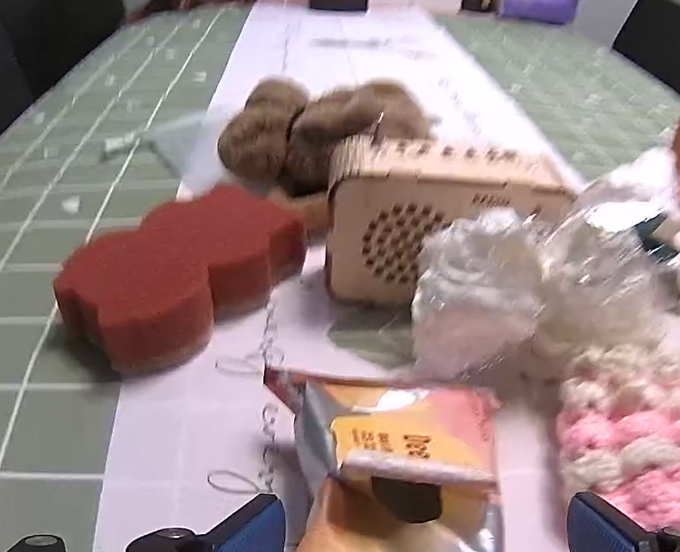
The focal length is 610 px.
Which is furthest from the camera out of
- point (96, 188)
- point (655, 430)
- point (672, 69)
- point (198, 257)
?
point (672, 69)

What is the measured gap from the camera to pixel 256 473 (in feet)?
0.69

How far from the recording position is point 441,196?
25.9 cm

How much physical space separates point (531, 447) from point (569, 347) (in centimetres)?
4.3

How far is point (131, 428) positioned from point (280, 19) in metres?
0.78

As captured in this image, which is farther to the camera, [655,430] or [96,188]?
[96,188]

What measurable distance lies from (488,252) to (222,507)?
0.14 m

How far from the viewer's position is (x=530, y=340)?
0.23 m

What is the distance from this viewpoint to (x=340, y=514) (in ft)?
0.48

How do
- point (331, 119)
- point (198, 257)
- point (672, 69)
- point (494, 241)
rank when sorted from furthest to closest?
point (672, 69)
point (331, 119)
point (198, 257)
point (494, 241)

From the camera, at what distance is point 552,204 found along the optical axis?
258 millimetres

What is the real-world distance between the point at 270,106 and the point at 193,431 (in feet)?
0.69

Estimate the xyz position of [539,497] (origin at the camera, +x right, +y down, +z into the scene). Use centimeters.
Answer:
(7.3, 8.1, 20.4)

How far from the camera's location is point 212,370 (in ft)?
0.83

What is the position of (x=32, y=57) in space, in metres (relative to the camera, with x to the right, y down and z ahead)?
(-0.346, -0.250, 0.582)

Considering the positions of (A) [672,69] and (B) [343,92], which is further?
(A) [672,69]

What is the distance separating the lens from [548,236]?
0.719 ft

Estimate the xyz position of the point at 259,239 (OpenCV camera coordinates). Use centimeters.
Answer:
(-3.8, -1.7, 28.3)

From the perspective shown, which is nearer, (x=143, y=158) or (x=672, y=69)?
(x=143, y=158)

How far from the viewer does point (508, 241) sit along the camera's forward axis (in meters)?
0.23

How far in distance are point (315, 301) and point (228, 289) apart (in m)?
0.05

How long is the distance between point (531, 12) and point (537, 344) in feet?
3.20

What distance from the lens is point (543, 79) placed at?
2.264 feet
